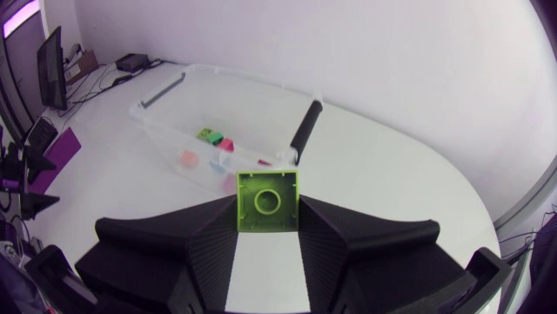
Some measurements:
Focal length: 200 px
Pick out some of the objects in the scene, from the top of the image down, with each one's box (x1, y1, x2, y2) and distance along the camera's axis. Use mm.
- black box: [116, 53, 150, 72], 749 mm
- clear plastic bin: [130, 65, 320, 195], 485 mm
- pink block: [217, 138, 234, 152], 413 mm
- pink block: [179, 150, 198, 167], 295 mm
- pink block: [223, 174, 237, 194], 305 mm

